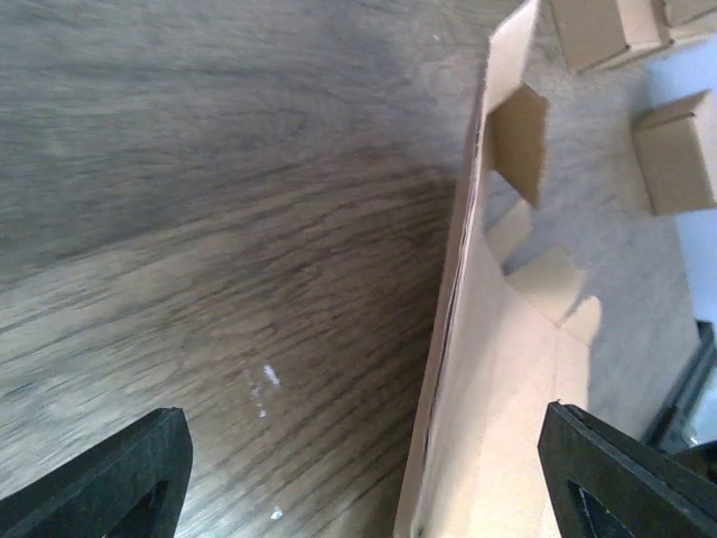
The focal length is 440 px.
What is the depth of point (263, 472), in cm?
20.0
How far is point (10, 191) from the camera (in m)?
0.151
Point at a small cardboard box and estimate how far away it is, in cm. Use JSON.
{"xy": [676, 137], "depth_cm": 48.3}
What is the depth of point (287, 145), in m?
0.222
